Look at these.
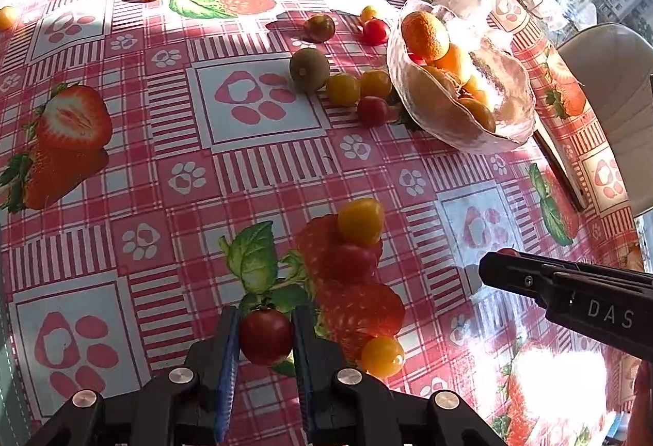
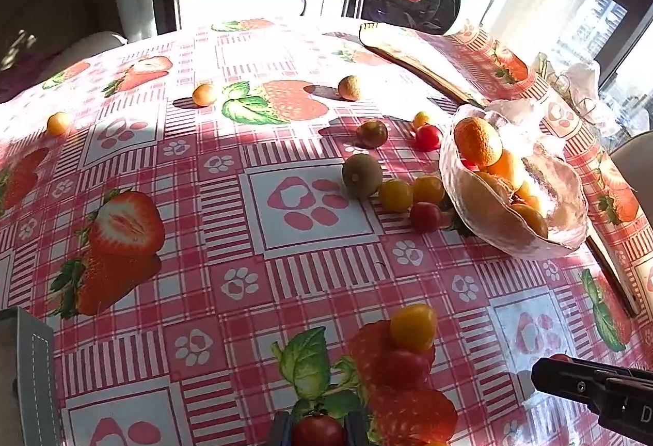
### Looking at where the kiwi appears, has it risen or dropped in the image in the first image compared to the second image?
Risen

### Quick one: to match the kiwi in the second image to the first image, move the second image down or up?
Up

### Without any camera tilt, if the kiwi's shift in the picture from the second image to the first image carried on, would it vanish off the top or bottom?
Top

